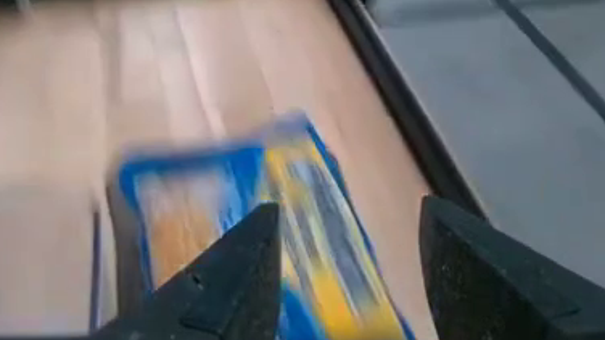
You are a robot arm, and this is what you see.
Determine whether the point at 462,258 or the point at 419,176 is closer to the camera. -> point at 462,258
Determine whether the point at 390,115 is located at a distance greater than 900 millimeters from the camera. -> no
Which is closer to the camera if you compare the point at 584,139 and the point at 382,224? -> point at 382,224
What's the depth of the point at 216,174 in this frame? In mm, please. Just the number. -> 286
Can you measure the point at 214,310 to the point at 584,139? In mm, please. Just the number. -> 1833
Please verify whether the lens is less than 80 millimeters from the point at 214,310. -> yes
